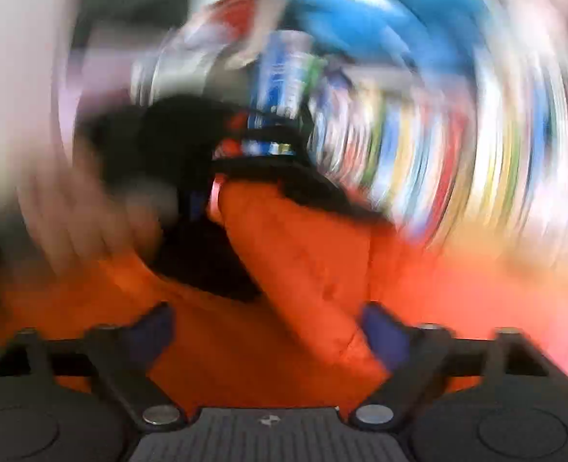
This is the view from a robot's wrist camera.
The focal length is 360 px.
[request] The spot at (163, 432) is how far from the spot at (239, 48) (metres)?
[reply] distance from the spot at (239, 48) to the spot at (163, 432) is roughly 0.616 m
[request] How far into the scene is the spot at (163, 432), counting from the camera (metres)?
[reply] From the viewpoint of this photo, the spot at (163, 432) is 0.052 m away.
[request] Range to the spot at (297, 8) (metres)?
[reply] The depth at the spot at (297, 8) is 0.510 m.
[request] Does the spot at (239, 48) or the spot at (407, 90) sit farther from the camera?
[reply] Of the spot at (239, 48) and the spot at (407, 90), the one sitting further away is the spot at (239, 48).
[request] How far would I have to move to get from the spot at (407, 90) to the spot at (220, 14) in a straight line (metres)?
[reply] Measured point to point, the spot at (407, 90) and the spot at (220, 14) are 0.360 m apart.
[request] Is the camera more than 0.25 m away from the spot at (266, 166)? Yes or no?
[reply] No.
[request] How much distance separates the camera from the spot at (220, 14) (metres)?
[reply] From where the picture was taken, the spot at (220, 14) is about 0.568 m away.
